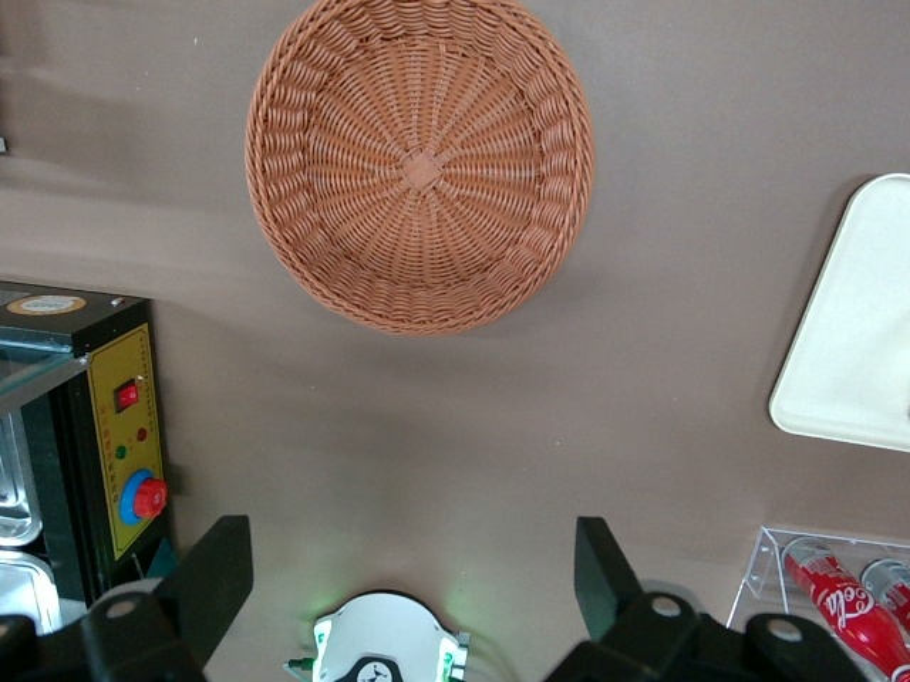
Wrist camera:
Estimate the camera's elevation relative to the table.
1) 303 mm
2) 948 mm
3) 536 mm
3
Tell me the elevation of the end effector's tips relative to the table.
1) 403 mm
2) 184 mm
1
